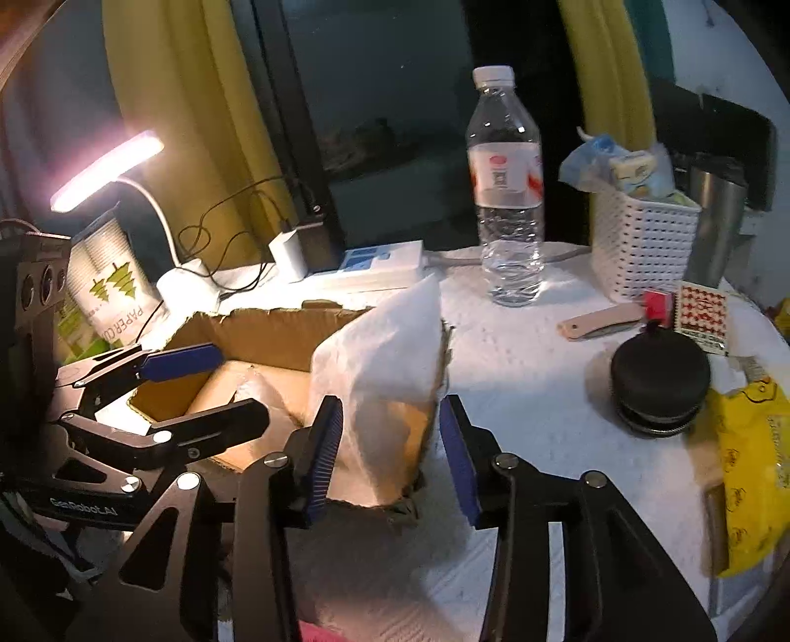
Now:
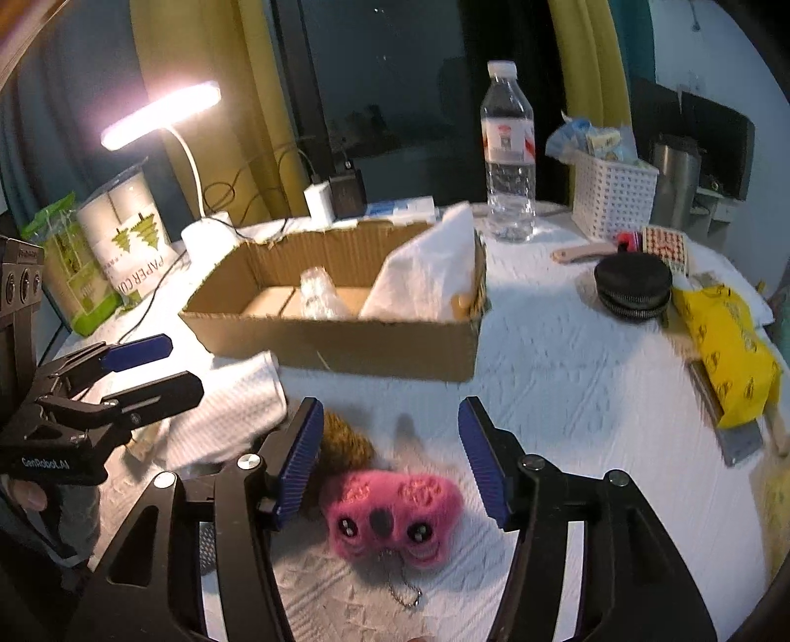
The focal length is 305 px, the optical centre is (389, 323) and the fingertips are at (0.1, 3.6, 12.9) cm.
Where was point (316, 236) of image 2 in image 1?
[261, 315]
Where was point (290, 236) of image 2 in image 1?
[238, 311]
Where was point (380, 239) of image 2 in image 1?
[329, 324]
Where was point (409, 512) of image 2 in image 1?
out of view
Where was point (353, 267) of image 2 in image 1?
[305, 350]
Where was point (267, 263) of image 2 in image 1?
[223, 336]
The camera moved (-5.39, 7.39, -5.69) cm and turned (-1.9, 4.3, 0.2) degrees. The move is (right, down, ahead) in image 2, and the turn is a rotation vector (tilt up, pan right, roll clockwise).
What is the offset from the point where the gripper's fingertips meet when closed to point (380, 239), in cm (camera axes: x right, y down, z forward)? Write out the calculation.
Same point in image 1: (329, 324)
Lens distortion: small
Without the rotation = (329, 324) rotated by (1.9, -4.3, -0.2) degrees = (305, 314)
Disparity in x = 305 - 380 = -75 px
Pixels from centre = 305 - 389 = -84 px
Depth = (focal length · move right - pixels from centre · move ahead) / disparity = (305 · (-5.39) - (-84) · (-5.69)) / (-75) = (-1643.95 - 477.96) / (-75) = -2121.91 / (-75) = 28.3 cm
Right of the camera ≈ -0.9 cm
Down from the camera ≈ -8.0 cm
Offset = (right, down, depth) - fingertips = (-0.9, -8.0, 28.3) - (0.1, 3.6, 12.9) = (-1.0, -11.6, 15.4) cm
Between the fingers? no
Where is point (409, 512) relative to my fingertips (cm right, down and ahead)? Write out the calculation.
Same point in image 1: out of view, so can't triangulate
Depth by eye ≈ 12.5 cm
Right of the camera ≈ 0.9 cm
Down from the camera ≈ 9.1 cm
Offset = (right, down, depth) - fingertips = (0.9, 9.1, 12.5) - (0.1, 3.6, 12.9) = (0.8, 5.5, -0.4) cm
Between the fingers? no
